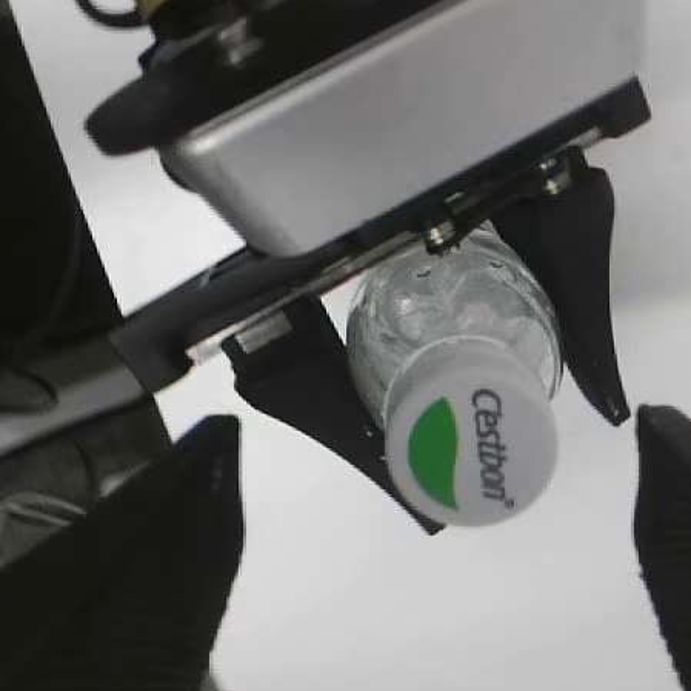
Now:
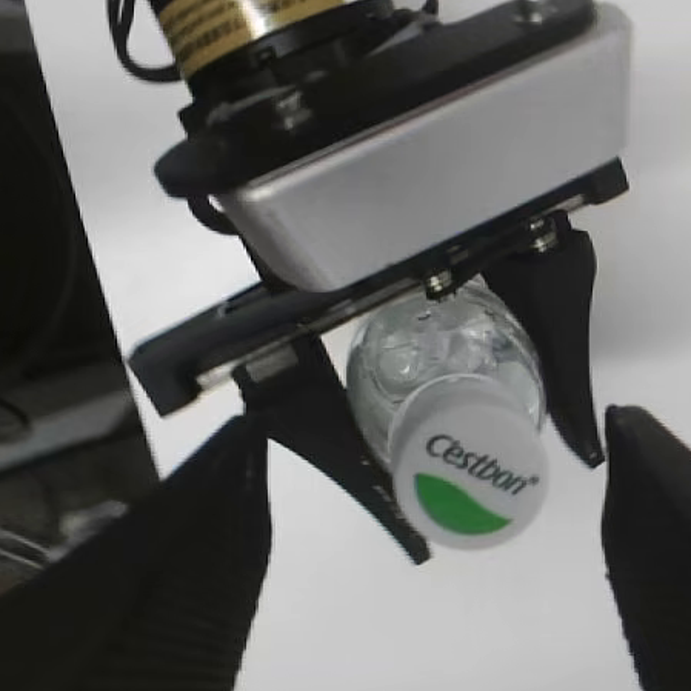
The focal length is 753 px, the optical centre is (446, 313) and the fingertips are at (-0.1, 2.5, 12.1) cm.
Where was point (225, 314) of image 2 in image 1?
[209, 282]
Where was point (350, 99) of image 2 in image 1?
[307, 21]
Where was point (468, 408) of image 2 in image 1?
[469, 373]
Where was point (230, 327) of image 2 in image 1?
[215, 295]
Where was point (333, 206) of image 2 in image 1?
[292, 155]
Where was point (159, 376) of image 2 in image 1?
[143, 352]
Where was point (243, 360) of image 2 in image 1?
[235, 330]
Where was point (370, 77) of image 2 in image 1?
out of view
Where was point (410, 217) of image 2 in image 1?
[389, 166]
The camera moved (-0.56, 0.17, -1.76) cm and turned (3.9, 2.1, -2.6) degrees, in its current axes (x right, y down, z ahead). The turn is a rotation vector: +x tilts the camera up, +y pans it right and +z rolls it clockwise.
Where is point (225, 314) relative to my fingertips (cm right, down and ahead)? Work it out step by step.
Match in image 1: (209, 282)
Lens distortion: small
Corrected for the turn = (209, 282) rotated by (-3.9, -2.1, 2.6) degrees = (179, 322)
Disparity in x = 179 - 225 = -46 px
Pixels from centre = 179 - 446 = -267 px
Depth = (focal length · move right - pixels from centre · move ahead) / disparity = (753 · (-0.56) - (-267) · (-1.76)) / (-46) = (-421.68 - 469.92) / (-46) = -891.6 / (-46) = 19.4 cm
Right of the camera = (x - centre x) · depth / focal length = (225 - 446) · 19.4 / 753 = -5.7 cm
Down from the camera = (y - centre y) · depth / focal length = (314 - 313) · 19.4 / 753 = 0.0 cm
From the fingertips = (right, down, depth) - fingertips = (-5.7, 0.0, 19.4) - (-0.1, 2.5, 12.1) = (-5.6, -2.5, 7.3) cm
Between the fingers? no
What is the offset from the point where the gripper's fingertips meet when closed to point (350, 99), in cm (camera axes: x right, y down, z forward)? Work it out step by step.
Match in image 1: (307, 21)
Lens distortion: small
Corrected for the turn = (307, 21) rotated by (-3.9, -2.1, 2.6) degrees = (294, 70)
Disparity in x = 294 - 350 = -56 px
Pixels from centre = 294 - 446 = -152 px
Depth = (focal length · move right - pixels from centre · move ahead) / disparity = (753 · (-0.56) - (-152) · (-1.76)) / (-56) = (-421.68 - 267.52) / (-56) = -689.2 / (-56) = 12.3 cm
Right of the camera = (x - centre x) · depth / focal length = (350 - 446) · 12.3 / 753 = -1.6 cm
Down from the camera = (y - centre y) · depth / focal length = (99 - 313) · 12.3 / 753 = -3.5 cm
From the fingertips = (right, down, depth) - fingertips = (-1.6, -3.5, 12.3) - (-0.1, 2.5, 12.1) = (-1.5, -6.0, 0.2) cm
Between the fingers? no
